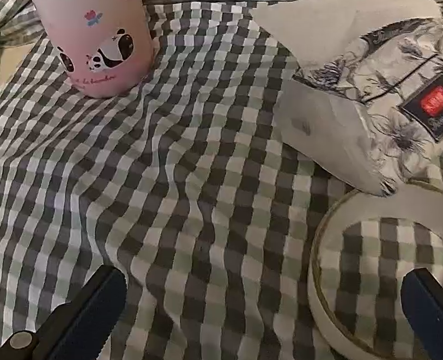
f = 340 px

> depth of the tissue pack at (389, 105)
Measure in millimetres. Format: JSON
{"answer_mm": 133}
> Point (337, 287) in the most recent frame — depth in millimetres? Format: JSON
{"answer_mm": 138}
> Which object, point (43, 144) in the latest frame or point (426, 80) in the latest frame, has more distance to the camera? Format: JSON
{"answer": "point (43, 144) in the latest frame"}
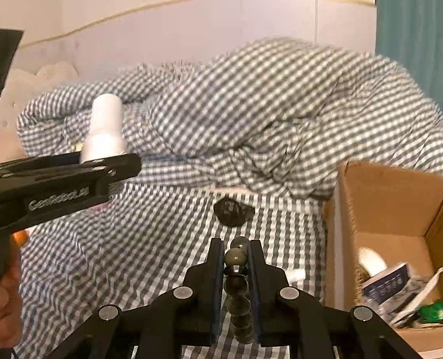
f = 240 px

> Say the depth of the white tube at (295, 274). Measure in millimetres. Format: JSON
{"answer_mm": 339}
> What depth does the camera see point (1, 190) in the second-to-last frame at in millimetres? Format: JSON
{"answer_mm": 207}
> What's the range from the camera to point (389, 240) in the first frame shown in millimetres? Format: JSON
{"answer_mm": 145}
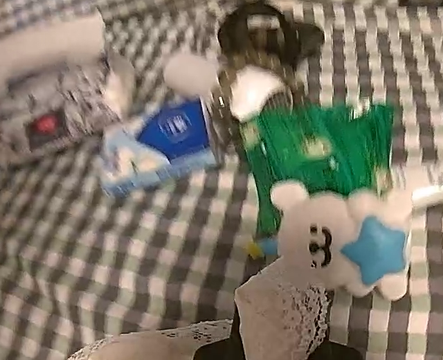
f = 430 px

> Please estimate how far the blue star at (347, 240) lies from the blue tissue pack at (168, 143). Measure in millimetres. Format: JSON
{"answer_mm": 130}
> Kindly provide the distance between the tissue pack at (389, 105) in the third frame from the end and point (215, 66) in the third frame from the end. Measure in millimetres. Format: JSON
{"answer_mm": 142}
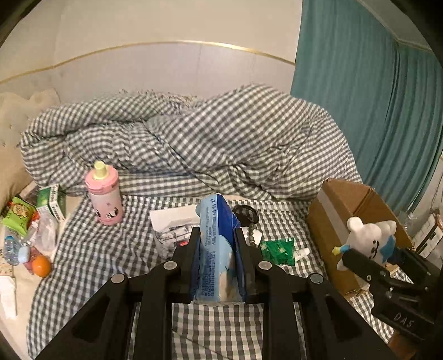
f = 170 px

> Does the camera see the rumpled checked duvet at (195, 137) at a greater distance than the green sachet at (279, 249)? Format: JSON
{"answer": true}
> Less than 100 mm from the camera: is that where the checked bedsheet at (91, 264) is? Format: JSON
{"answer": false}
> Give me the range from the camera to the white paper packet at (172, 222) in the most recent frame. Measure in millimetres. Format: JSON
{"answer_mm": 332}
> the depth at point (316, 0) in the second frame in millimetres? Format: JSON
{"answer_mm": 916}
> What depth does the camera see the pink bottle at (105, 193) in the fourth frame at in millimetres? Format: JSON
{"answer_mm": 317}
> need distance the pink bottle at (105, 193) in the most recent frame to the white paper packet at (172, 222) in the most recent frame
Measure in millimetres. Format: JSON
{"answer_mm": 166}
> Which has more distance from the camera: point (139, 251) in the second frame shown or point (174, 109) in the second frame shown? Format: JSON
{"answer": "point (174, 109) in the second frame shown"}
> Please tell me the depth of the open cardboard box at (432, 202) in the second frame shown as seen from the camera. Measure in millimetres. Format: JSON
{"answer_mm": 305}
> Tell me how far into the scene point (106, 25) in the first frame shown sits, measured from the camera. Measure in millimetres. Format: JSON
{"answer_mm": 206}
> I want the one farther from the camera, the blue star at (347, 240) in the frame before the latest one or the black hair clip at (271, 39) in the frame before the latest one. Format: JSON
{"answer": "black hair clip"}
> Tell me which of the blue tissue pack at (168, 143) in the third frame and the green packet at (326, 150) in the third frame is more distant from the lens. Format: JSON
{"answer": "blue tissue pack"}
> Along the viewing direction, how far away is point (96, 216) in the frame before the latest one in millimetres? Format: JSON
{"answer_mm": 258}
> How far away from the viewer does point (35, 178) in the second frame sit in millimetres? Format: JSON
{"answer_mm": 87}
